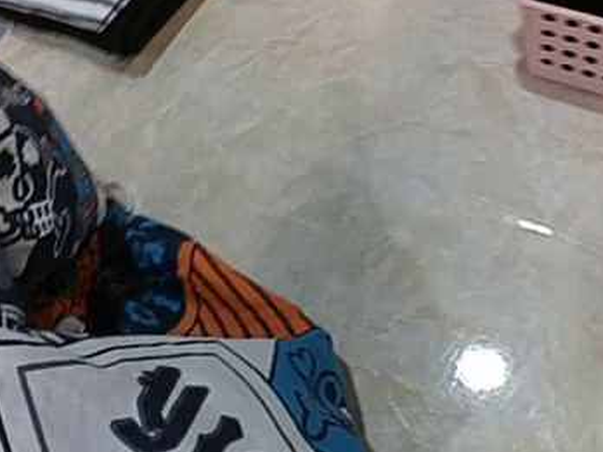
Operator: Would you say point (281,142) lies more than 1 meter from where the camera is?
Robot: No.
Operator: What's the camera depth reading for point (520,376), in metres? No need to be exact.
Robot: Somewhere near 0.32 meters.
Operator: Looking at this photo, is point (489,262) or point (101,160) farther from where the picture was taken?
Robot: Point (101,160) is the more distant one.
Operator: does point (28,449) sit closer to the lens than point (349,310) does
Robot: Yes.
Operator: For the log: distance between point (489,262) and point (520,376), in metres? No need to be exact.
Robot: ~0.07 meters
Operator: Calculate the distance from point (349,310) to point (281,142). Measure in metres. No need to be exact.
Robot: About 0.14 meters apart.
